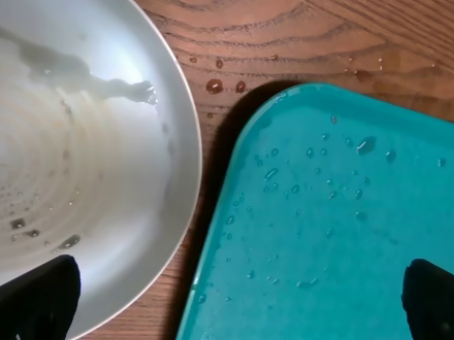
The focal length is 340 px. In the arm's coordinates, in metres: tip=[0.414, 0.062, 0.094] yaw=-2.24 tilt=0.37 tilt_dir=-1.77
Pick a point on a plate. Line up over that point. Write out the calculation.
Plate: pixel (25, 144)
Where the gripper would land: (189, 183)
Error right in the picture ≈ -0.070 m
Error up in the picture ≈ 0.021 m
Picture right, in the arm's axes = (cos(yaw), sin(yaw)) = (cos(-2.24), sin(-2.24)) = (-0.620, -0.784)
Picture up, in the arm's axes = (-sin(yaw), cos(yaw)) = (0.784, -0.620)
Move = error right * picture right + error up * picture up = -0.070 * (-0.620, -0.784) + 0.021 * (0.784, -0.620) = (0.060, 0.042) m
Target = tip + move = (0.414, 0.062) + (0.060, 0.042) = (0.474, 0.104) m
Distance to move = sqrt(0.060^2 + 0.042^2) = 0.073 m
Lined up before moving (within 0.02 m)? 0.073 >= 0.02, so no
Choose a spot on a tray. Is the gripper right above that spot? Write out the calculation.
Tray: pixel (385, 216)
Where the gripper would land: (189, 183)
Error right in the picture ≈ 0.150 m
Error up in the picture ≈ -0.054 m
Picture right, in the arm's axes = (cos(yaw), sin(yaw)) = (cos(-2.24), sin(-2.24)) = (-0.620, -0.784)
Picture up, in the arm's axes = (-sin(yaw), cos(yaw)) = (0.784, -0.620)
Move = error right * picture right + error up * picture up = 0.150 * (-0.620, -0.784) + (-0.054) * (0.784, -0.620) = (-0.135, -0.084) m
Target = tip + move = (0.414, 0.062) + (-0.135, -0.084) = (0.279, -0.022) m
Distance to move = sqrt((-0.135)^2 + (-0.084)^2) = 0.159 m
Lined up (within 0.02 m)? 0.159 >= 0.02, so no
